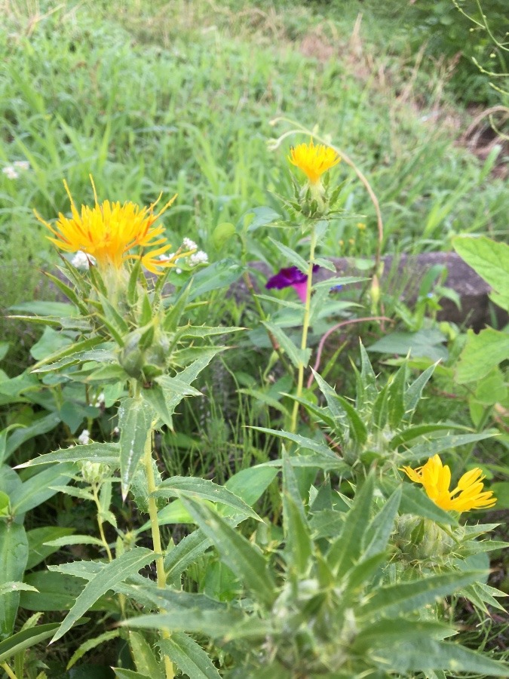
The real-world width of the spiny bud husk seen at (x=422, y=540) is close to 2.4 centimeters.
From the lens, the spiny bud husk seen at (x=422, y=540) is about 30.8 centimeters away.
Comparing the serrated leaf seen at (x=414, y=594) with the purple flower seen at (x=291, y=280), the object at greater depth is the purple flower.
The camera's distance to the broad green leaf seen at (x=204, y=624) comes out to 22.2 centimeters.
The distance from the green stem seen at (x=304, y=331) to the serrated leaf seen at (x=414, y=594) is 26.9 centimeters.
